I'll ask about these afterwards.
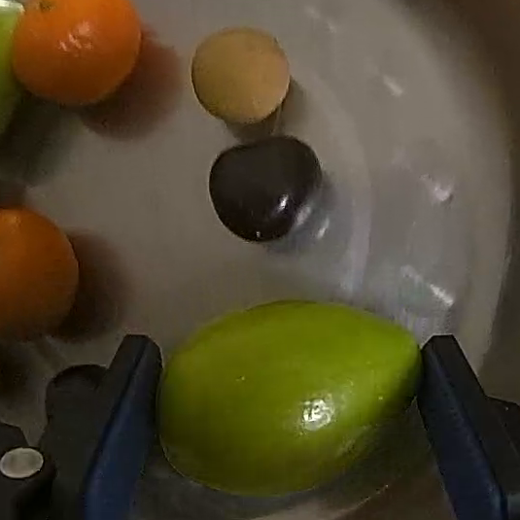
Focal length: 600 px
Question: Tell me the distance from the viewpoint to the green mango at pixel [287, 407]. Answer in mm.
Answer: roughly 99mm

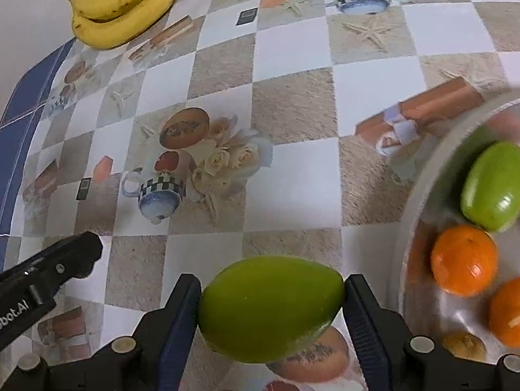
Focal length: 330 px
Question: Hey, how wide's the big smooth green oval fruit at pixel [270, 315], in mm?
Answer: roughly 48mm

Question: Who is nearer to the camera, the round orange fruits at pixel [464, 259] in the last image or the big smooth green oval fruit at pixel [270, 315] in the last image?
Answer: the big smooth green oval fruit

